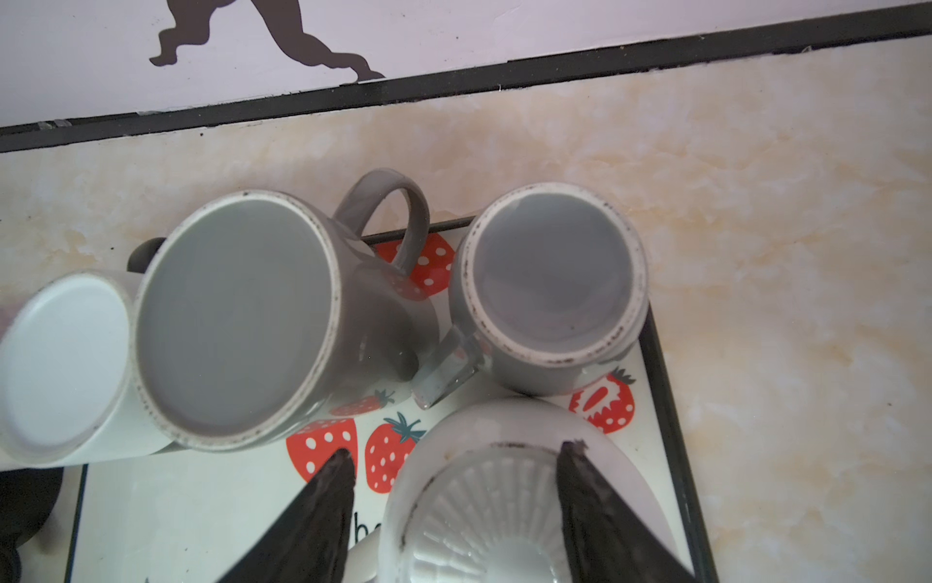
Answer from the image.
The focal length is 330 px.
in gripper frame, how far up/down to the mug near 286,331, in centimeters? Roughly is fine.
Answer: up: 3
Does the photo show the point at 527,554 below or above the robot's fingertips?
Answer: below
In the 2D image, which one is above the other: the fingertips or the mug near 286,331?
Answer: the mug near 286,331
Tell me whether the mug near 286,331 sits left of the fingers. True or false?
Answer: true
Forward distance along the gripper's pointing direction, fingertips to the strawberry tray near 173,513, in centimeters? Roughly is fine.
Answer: 6
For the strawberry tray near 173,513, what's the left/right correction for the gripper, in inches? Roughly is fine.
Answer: left: 7
